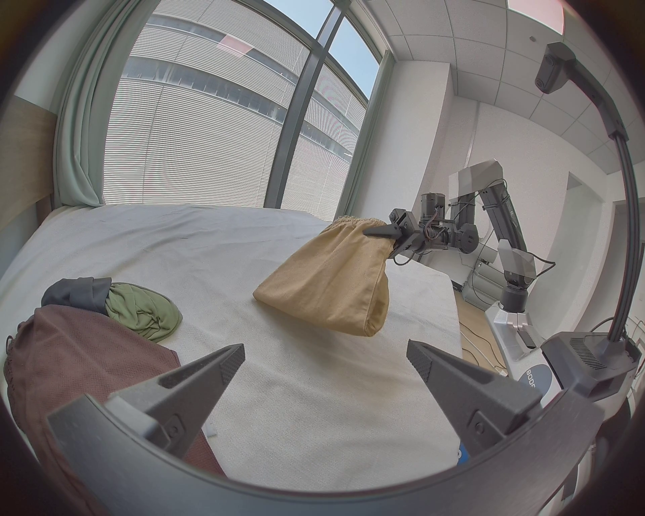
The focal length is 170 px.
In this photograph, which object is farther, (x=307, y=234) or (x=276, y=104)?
(x=276, y=104)

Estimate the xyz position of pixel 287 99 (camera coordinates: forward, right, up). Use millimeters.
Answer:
(1180, -306, 1397)

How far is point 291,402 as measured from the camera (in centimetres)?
18.8

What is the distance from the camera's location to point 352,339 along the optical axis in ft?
1.09

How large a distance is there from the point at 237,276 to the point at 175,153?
1.05 metres

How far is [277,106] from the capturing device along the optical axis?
116.7cm

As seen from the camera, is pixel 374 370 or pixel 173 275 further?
pixel 173 275

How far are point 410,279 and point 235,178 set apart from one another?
4.525 ft

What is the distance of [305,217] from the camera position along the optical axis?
1.43 meters

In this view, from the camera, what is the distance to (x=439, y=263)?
2.38 metres

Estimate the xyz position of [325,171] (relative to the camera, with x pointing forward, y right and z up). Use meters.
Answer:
(1.815, 0.034, 0.971)

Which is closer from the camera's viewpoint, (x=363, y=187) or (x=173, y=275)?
(x=173, y=275)

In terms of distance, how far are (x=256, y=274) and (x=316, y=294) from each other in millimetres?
234

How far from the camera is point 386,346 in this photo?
332mm

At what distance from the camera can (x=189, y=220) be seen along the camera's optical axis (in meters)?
0.65

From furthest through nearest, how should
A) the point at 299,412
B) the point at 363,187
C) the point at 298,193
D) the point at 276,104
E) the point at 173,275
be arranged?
the point at 363,187, the point at 298,193, the point at 276,104, the point at 173,275, the point at 299,412

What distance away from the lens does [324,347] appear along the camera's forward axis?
0.29 metres

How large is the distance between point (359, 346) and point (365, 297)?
0.479 feet

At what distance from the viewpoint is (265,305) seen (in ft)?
1.14

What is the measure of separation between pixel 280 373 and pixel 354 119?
247.0cm

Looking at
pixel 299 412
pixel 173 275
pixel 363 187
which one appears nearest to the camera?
pixel 299 412

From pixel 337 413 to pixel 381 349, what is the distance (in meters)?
0.17

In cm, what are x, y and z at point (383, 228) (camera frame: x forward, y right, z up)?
(29.9, 11.0, 5.3)
